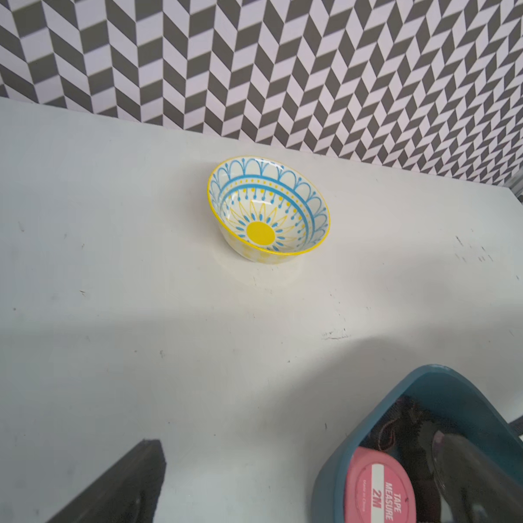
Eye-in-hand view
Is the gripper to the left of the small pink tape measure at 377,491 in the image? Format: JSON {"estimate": true}
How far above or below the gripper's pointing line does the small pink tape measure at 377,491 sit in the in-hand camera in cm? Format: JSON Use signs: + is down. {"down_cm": 14.4}
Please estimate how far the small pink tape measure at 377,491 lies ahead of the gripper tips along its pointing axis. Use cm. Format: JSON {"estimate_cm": 6.4}
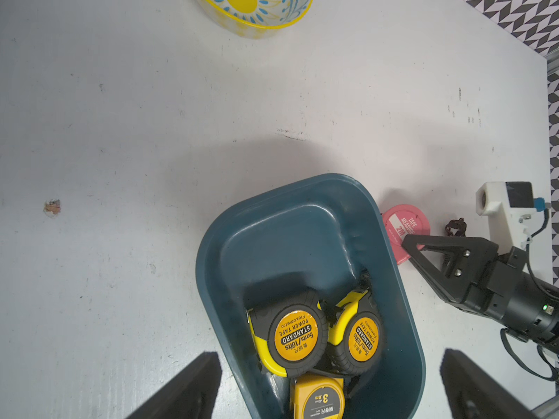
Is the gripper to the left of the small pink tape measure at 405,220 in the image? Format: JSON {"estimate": true}
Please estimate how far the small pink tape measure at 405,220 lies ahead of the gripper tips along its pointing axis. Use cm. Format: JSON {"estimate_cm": 20.2}
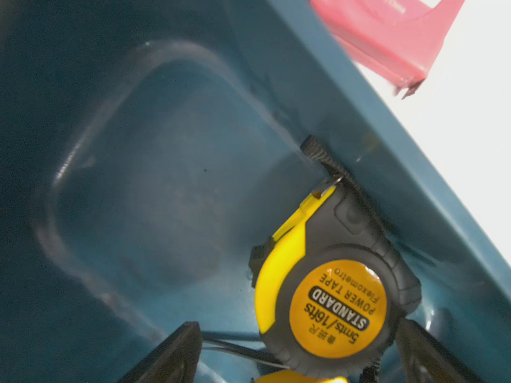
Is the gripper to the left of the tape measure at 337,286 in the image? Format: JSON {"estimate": true}
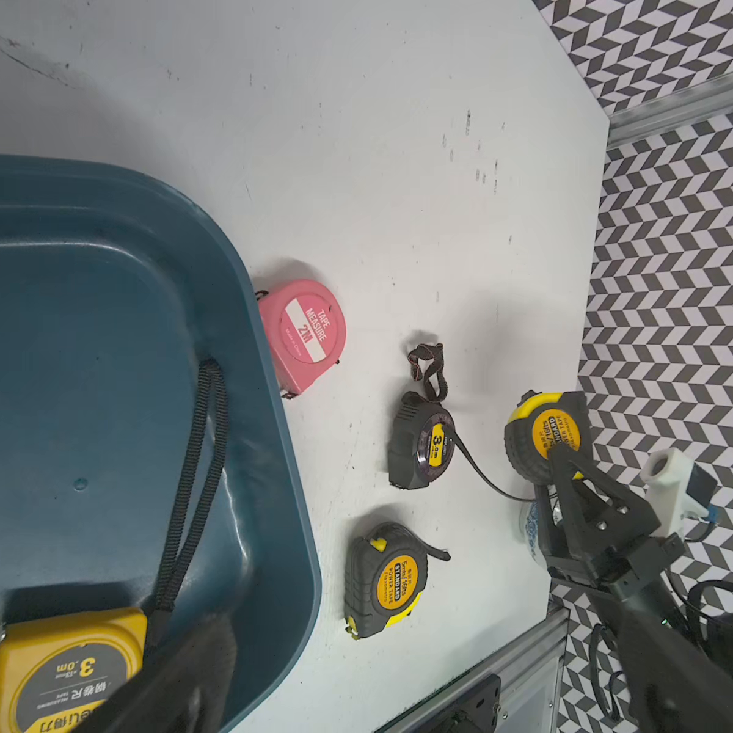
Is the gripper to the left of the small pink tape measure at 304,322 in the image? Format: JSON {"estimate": false}
